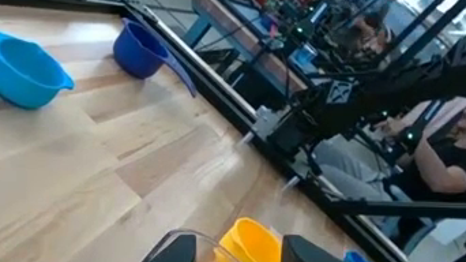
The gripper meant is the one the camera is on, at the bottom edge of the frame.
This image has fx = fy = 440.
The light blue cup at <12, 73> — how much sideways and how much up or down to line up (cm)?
left 16.8; up 1.5
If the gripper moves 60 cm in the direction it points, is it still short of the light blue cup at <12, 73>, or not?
no
